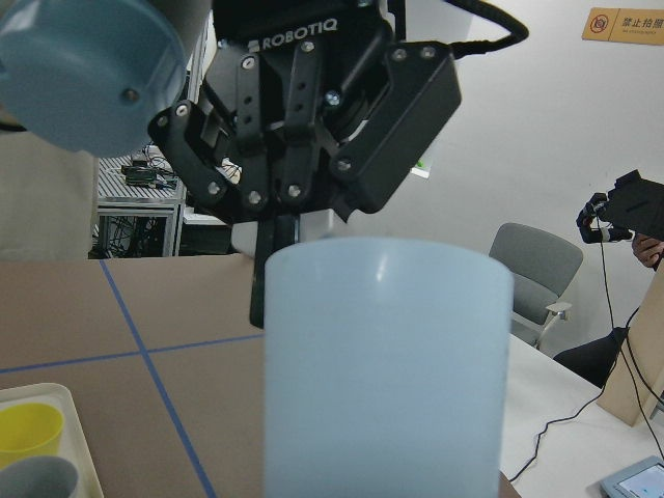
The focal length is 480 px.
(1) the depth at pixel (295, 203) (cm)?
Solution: 15.6 centimetres.
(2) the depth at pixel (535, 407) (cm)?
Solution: 111.7 centimetres.
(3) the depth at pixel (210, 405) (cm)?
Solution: 73.3 centimetres.
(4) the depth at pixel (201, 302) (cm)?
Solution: 102.7 centimetres.
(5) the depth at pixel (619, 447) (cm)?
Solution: 103.6 centimetres.
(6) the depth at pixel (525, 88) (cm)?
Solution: 267.8 centimetres.
